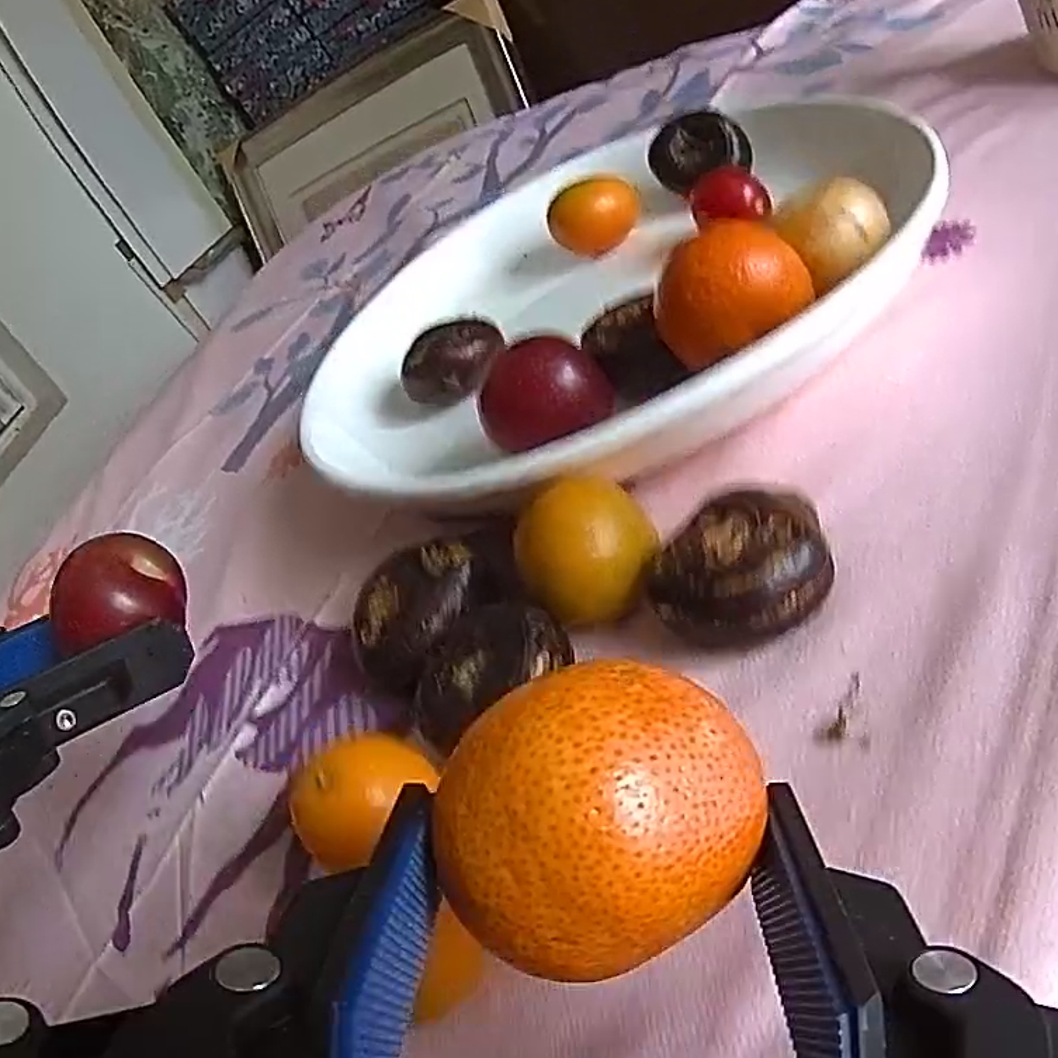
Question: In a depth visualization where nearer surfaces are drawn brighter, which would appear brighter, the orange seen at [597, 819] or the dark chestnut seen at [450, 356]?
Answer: the orange

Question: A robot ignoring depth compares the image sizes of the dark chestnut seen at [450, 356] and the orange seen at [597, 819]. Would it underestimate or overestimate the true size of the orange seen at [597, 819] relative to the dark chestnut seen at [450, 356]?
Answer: overestimate

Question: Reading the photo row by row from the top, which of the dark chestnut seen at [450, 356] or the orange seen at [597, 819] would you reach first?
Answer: the dark chestnut

